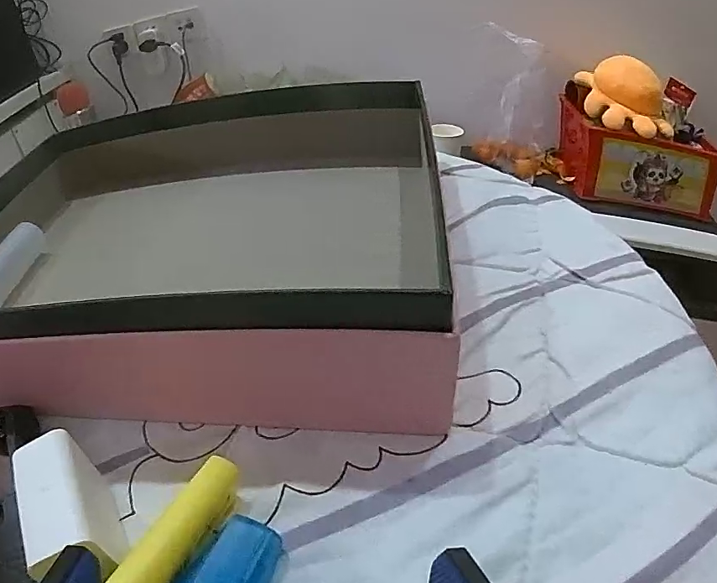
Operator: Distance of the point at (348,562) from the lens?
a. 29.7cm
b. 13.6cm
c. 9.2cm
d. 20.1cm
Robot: b
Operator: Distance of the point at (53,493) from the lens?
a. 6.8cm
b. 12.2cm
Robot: b
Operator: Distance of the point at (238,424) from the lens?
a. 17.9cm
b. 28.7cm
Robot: a
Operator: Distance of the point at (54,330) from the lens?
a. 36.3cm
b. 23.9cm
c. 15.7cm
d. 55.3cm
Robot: c
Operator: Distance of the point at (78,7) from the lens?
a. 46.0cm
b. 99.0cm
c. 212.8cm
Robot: b
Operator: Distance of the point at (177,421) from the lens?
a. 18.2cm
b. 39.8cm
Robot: a
